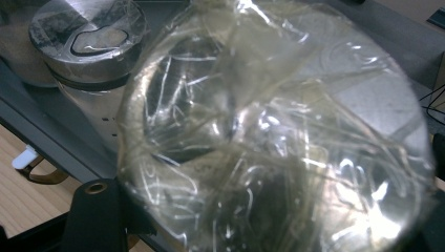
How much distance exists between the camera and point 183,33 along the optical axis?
175 millimetres

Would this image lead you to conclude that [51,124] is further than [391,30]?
No

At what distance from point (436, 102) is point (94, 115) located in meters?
1.708

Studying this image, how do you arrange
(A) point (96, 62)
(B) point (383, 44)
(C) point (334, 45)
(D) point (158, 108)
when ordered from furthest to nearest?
1. (B) point (383, 44)
2. (C) point (334, 45)
3. (D) point (158, 108)
4. (A) point (96, 62)

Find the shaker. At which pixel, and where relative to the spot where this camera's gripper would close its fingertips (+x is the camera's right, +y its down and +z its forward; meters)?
[89, 58], offset (-0.068, -0.037, -0.011)

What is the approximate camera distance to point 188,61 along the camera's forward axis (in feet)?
0.554

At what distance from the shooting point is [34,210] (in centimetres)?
25.4

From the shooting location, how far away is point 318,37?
0.178m

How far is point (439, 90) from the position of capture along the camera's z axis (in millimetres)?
1281

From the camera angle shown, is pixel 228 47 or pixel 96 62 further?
pixel 228 47

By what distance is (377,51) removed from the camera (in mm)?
171

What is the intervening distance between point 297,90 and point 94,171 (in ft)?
0.508

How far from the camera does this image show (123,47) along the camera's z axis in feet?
0.347

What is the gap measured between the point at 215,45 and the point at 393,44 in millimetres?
1847

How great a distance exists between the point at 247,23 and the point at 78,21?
0.396 ft

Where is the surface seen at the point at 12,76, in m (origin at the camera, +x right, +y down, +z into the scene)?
(-0.185, -0.043, 0.201)

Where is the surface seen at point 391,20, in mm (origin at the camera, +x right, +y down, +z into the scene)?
(1242, -771, 1657)

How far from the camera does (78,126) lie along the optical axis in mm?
189
